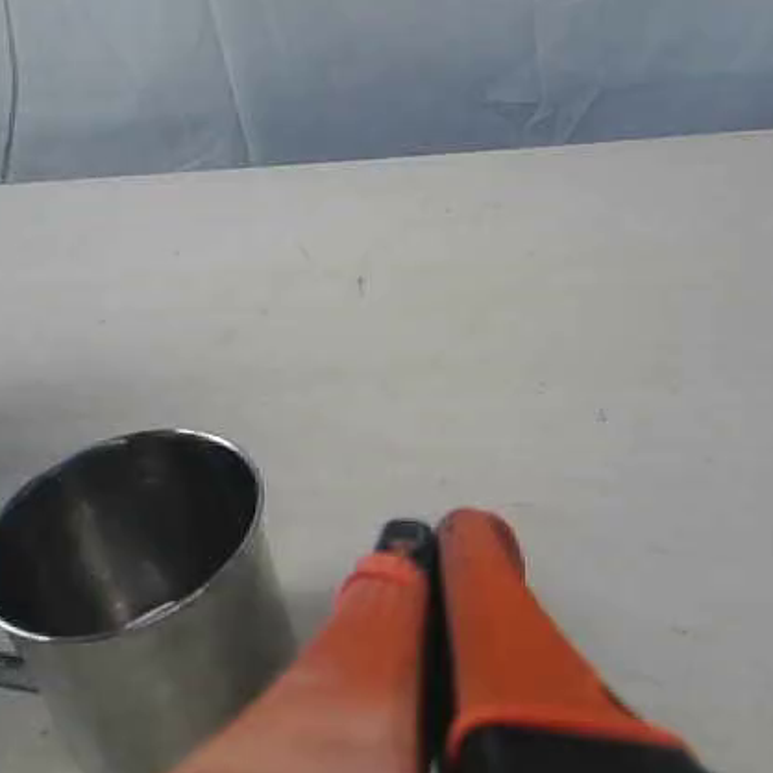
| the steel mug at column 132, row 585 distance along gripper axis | 6.7 inches |
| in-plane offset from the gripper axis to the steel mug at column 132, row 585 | left: 4.2 inches, down: 4.7 inches |
